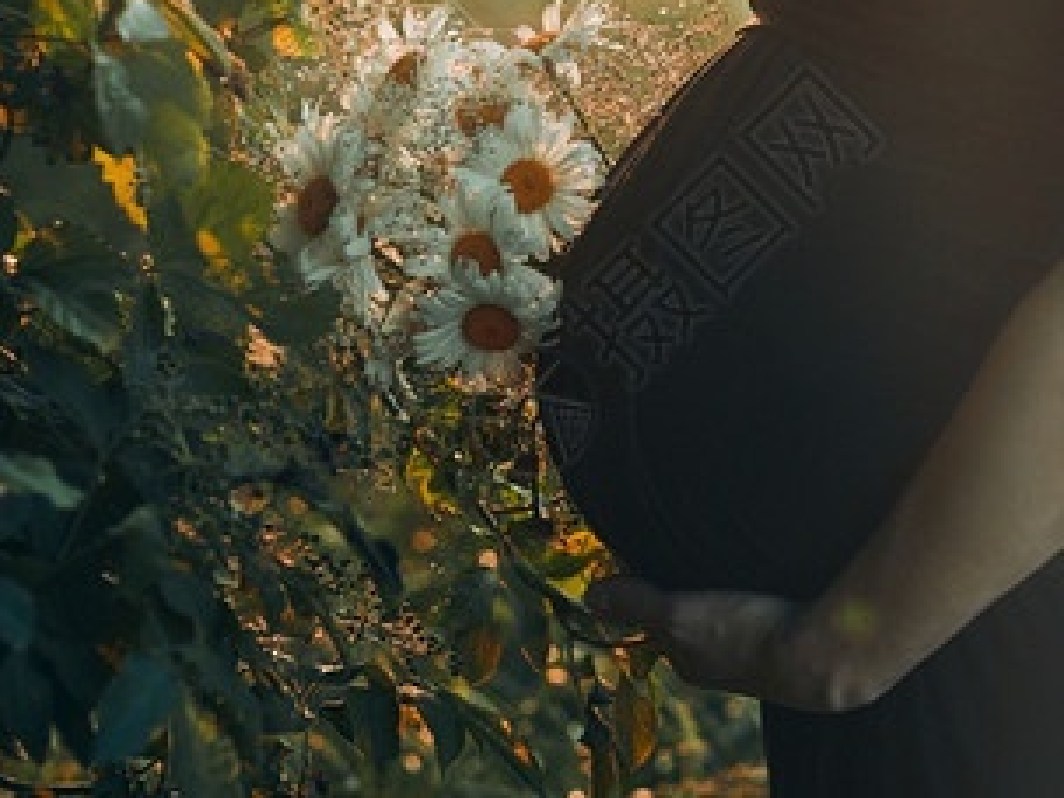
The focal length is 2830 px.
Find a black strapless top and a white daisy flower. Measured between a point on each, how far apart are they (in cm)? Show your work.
Black strapless top: pixel (841, 190), depth ~ 143.0 cm
White daisy flower: pixel (327, 208), depth ~ 150.7 cm
Offset across the image ~ 26.9 cm
Depth offset = 150.7 - 143.0 = 7.7 cm
Total distance = sqrt(offset across the image**2 + depth offset**2) = sqrt(26.9**2 + 7.7**2) = 28.0 cm
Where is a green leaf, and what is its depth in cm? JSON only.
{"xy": [68, 194], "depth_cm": 140.0}
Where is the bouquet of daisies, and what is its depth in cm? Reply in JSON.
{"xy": [449, 138], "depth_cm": 152.5}
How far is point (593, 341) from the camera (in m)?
1.493
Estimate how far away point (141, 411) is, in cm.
129.7
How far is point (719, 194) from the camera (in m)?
1.467
